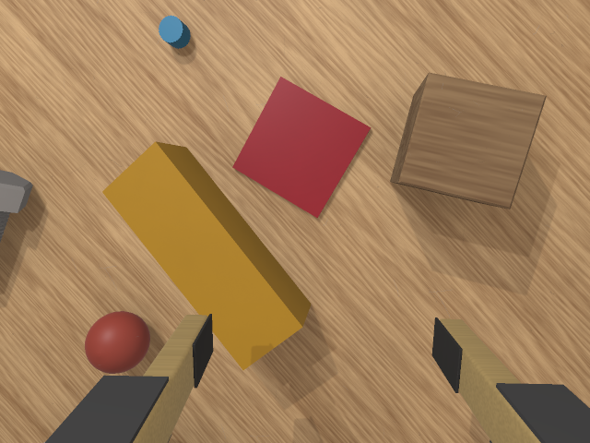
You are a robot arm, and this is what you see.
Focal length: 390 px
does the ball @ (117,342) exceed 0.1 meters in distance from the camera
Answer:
Yes
